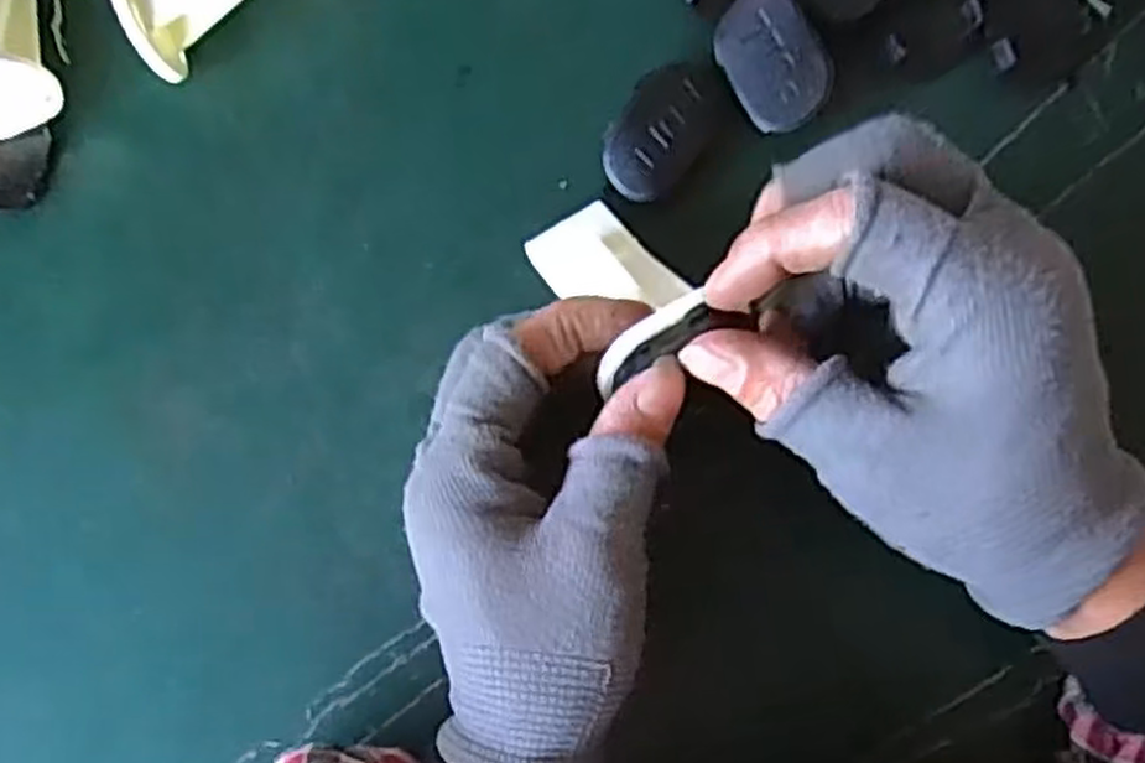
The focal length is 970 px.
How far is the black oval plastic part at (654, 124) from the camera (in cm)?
31.9
